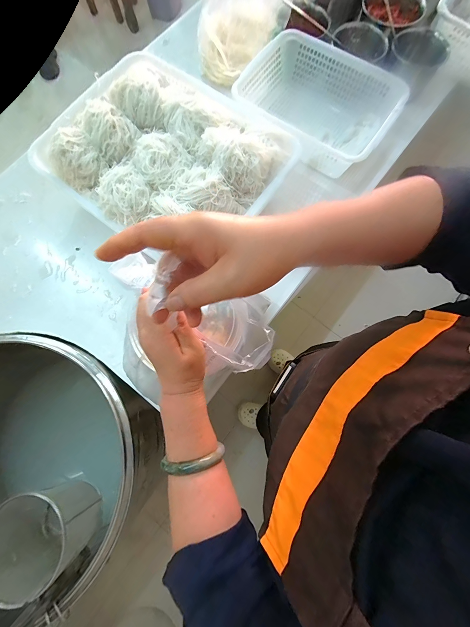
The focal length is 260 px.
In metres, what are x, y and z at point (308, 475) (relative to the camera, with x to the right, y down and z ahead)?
(0.060, 0.132, 0.214)

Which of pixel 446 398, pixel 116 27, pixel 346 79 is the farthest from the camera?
pixel 116 27

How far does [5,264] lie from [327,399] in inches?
31.32

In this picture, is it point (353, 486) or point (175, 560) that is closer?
point (353, 486)

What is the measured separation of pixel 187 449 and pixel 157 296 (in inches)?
6.75

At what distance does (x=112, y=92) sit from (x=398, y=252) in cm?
62.5

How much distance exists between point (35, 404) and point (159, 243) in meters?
1.287

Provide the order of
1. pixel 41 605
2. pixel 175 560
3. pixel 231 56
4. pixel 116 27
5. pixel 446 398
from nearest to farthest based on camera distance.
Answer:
pixel 446 398 < pixel 175 560 < pixel 41 605 < pixel 231 56 < pixel 116 27

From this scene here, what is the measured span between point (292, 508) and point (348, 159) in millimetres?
640

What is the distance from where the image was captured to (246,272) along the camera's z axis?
18.1 cm

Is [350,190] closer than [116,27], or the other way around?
[350,190]

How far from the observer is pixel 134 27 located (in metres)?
1.947

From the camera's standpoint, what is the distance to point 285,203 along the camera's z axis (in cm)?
70.2

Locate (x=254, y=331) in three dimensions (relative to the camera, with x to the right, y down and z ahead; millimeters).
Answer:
(40, 37, 533)

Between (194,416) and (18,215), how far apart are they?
738 millimetres

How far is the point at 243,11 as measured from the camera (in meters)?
0.694

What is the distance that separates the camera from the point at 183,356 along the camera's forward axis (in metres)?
0.272

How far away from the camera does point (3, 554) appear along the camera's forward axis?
1.668ft

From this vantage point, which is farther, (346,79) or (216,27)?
(216,27)

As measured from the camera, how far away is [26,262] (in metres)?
0.653

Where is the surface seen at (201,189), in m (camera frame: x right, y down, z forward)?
(-0.059, -0.219, 0.463)

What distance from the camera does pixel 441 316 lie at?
0.746 ft

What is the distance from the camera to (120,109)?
1.775 feet
